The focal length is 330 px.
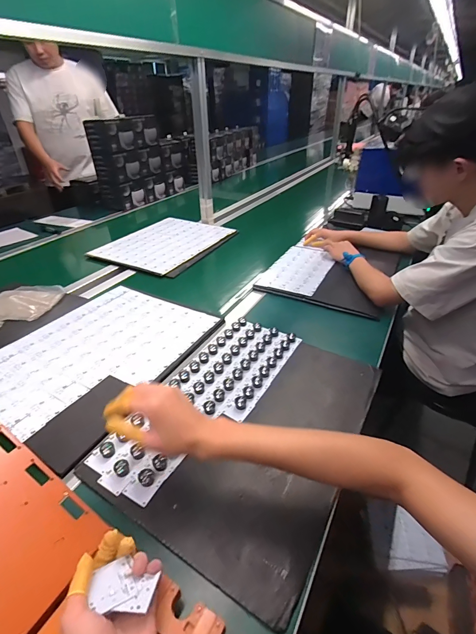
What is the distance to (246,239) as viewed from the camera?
1.710 meters

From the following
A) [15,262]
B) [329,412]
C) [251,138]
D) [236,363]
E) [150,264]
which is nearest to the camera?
[329,412]

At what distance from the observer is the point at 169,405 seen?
43.9 centimetres

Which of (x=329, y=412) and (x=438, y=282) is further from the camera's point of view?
(x=438, y=282)

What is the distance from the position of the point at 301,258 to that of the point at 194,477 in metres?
0.786

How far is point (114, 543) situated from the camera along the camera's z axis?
0.366 m

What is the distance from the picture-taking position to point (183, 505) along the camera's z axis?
487 mm

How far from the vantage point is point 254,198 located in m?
1.888

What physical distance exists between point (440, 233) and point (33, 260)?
141.1 centimetres

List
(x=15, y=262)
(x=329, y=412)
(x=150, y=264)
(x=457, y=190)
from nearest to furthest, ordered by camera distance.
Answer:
(x=329, y=412) → (x=457, y=190) → (x=150, y=264) → (x=15, y=262)

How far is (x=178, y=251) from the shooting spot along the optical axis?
1199 mm

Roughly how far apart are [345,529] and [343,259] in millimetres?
761

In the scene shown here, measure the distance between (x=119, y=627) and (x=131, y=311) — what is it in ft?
2.138

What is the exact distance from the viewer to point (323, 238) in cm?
122.5

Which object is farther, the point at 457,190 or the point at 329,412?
the point at 457,190

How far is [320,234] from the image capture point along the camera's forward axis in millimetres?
1226

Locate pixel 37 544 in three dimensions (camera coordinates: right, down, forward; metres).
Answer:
(-0.224, 0.255, 0.373)

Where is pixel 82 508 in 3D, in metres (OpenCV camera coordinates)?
(-0.192, 0.237, 0.412)

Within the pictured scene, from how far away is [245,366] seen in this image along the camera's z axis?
69.8 cm

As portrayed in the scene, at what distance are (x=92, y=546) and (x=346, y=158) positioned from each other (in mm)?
1675

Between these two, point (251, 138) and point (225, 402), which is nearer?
point (225, 402)

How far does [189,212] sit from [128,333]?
4.467ft

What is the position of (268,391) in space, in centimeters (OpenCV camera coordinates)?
(6.0, 14.6, 65.4)
